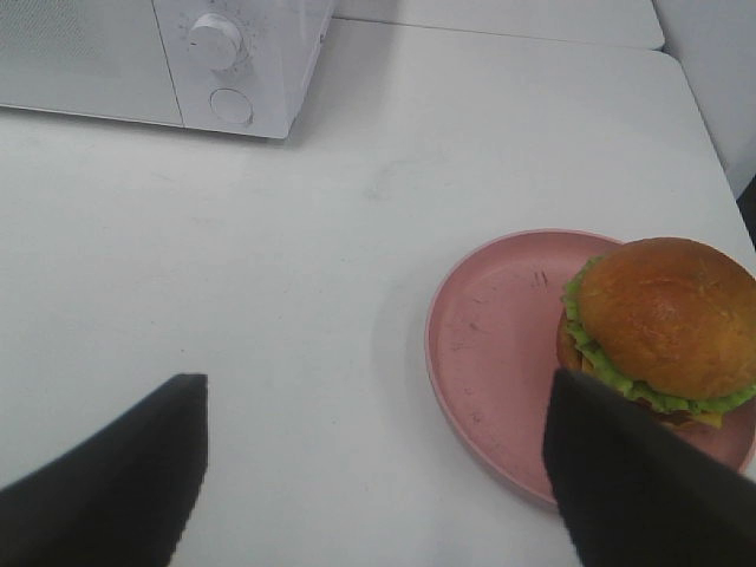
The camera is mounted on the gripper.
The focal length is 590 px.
how much do we shift the wrist sideways to center the fingers on the pink plate located at <497, 341>
Report lengths in cm. No need to be exact. Answer in a sentence. -> The left/right displacement of the pink plate located at <497, 341> relative to the tool tip is 9cm right.
For alignment with the burger located at <662, 326>, what lateral step should the arm take (cm)? No need to be exact. Answer in a sentence. -> Laterally, the burger located at <662, 326> lies away from the gripper tips by 16cm right.
Robot self-check: advance 8cm in gripper direction; still short of the burger located at <662, 326>? -> Yes.
